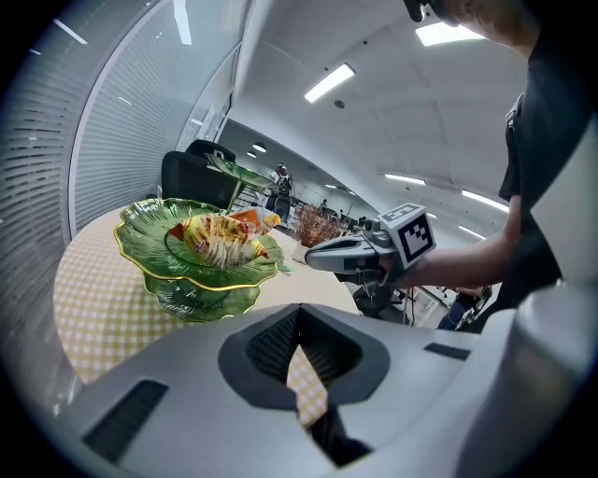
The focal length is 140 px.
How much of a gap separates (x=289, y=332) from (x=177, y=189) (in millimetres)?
928

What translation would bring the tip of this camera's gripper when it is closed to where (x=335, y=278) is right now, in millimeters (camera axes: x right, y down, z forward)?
(170, 147, 532)

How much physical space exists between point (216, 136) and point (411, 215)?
152.66 inches

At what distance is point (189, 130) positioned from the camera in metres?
1.042

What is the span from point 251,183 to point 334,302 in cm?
43.8

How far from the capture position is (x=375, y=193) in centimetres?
485.1

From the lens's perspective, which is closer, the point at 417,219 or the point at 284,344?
the point at 284,344

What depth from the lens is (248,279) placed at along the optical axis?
5.00 inches

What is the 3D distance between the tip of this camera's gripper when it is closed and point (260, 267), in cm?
6.7

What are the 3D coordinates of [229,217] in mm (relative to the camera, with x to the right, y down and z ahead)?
(-69, -19, 133)

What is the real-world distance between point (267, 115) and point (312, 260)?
407.0cm

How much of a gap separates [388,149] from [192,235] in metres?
4.829

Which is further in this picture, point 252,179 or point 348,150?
point 348,150

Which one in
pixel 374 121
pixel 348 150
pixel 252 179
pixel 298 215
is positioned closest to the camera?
pixel 252 179

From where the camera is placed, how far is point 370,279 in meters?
0.211

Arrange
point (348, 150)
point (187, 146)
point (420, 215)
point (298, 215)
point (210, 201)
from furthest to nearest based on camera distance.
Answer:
point (348, 150), point (187, 146), point (210, 201), point (298, 215), point (420, 215)

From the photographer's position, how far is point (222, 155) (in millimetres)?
684

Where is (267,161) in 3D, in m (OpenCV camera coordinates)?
(-0.894, -2.183, 3.797)

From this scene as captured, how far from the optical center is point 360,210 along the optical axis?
525.0 cm

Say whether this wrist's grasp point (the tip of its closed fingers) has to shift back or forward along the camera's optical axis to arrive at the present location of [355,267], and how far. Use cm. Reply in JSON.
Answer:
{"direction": "forward", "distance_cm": 8.8}

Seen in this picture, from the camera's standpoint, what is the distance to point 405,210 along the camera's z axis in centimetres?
18.6

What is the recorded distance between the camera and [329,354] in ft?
0.234

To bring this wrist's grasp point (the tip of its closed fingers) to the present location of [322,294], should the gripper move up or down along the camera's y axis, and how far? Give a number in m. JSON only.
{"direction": "down", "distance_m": 0.152}

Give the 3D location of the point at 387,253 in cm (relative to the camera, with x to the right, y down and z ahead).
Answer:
(11.9, 2.3, 17.1)

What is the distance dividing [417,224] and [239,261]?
222 millimetres

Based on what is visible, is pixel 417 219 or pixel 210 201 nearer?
pixel 417 219

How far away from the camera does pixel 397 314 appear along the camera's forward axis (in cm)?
106.7
